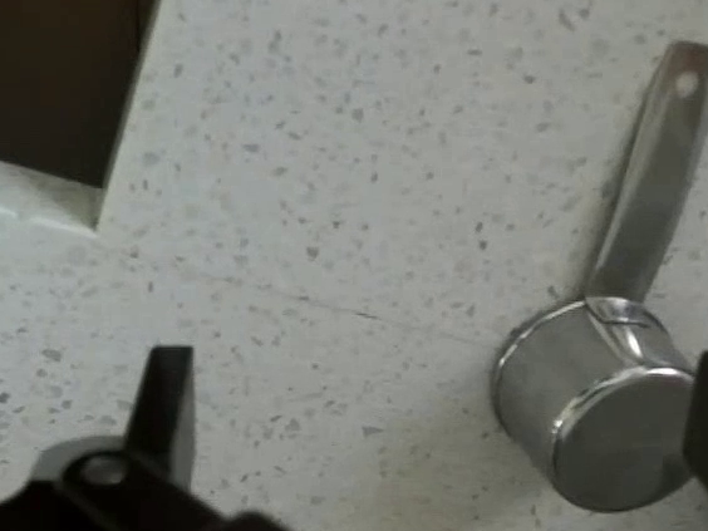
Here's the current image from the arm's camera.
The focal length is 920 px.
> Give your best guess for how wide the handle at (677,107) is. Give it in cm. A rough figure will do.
2 cm
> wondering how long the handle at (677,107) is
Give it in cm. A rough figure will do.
7 cm
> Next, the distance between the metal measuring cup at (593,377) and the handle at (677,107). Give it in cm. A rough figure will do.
7 cm
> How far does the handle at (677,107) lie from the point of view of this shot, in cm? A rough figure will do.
23 cm
